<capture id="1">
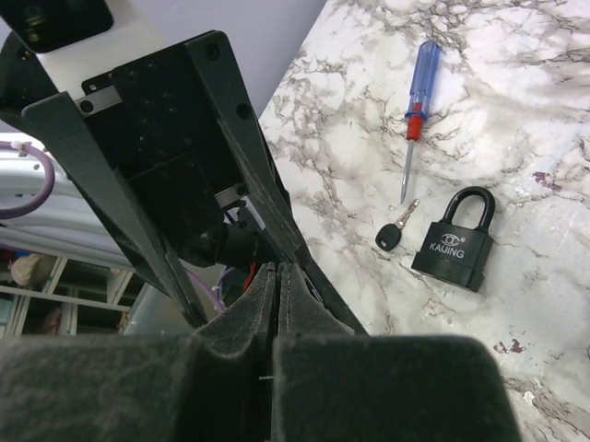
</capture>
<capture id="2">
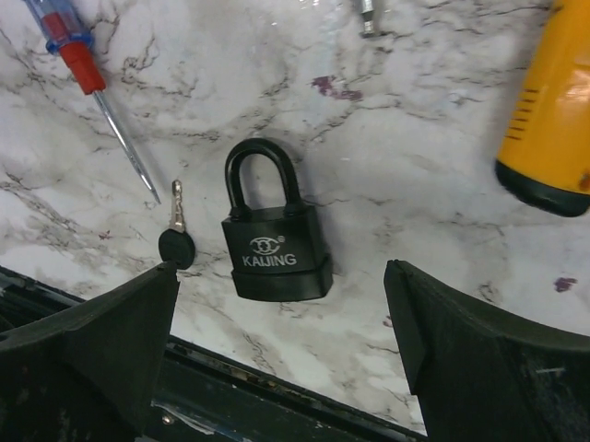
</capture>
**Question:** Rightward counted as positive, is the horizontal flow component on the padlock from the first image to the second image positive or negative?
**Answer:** Negative.

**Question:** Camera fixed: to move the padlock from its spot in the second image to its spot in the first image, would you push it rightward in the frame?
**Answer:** Yes.

